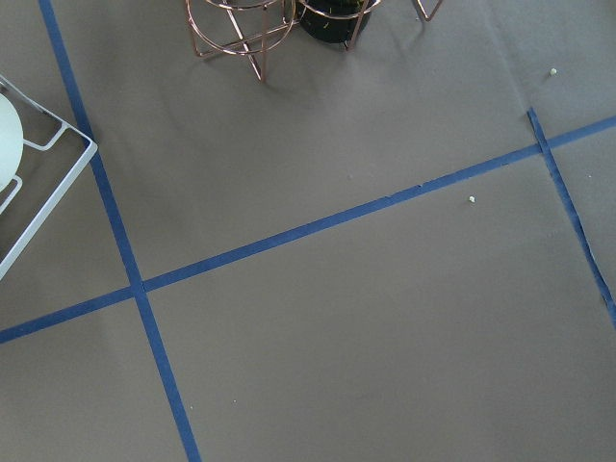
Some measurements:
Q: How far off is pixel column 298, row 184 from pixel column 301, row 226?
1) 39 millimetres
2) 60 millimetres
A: 1
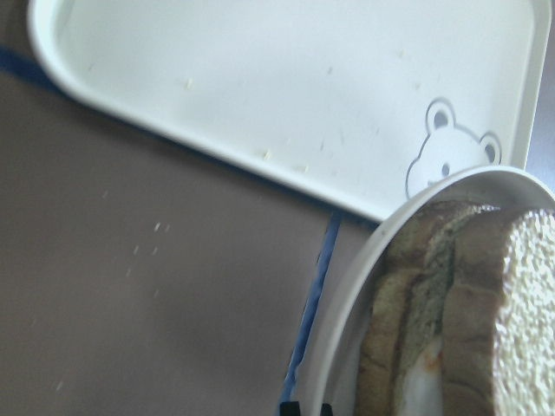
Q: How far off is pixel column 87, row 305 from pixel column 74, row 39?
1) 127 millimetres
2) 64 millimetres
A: 1
